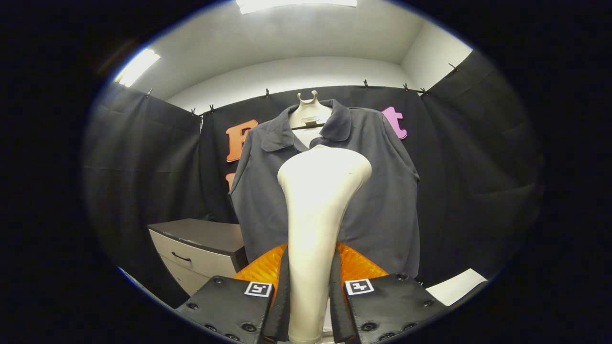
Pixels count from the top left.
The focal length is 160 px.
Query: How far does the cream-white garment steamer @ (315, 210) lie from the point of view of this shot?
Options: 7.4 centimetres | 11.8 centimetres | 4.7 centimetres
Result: 11.8 centimetres
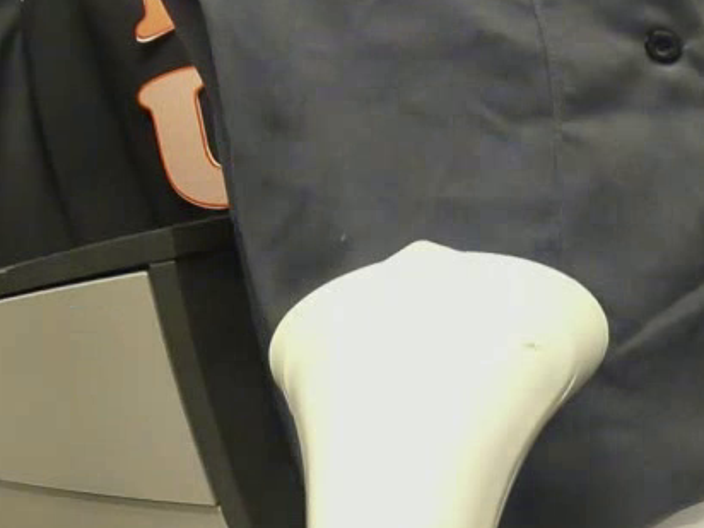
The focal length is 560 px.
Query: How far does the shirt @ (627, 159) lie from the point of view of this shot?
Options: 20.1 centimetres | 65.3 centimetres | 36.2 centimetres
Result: 20.1 centimetres
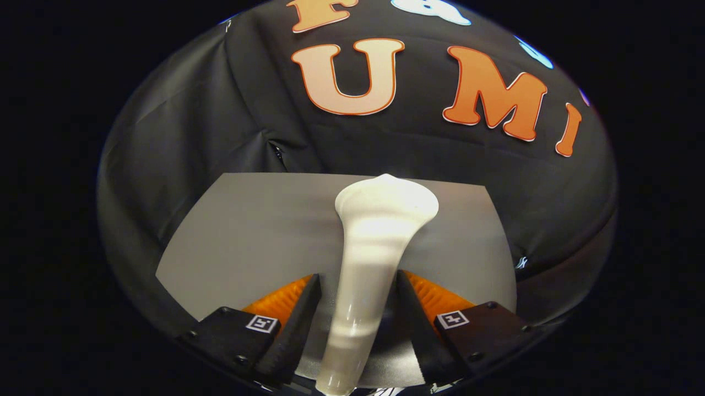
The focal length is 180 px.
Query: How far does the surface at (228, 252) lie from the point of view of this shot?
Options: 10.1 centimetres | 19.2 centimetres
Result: 19.2 centimetres
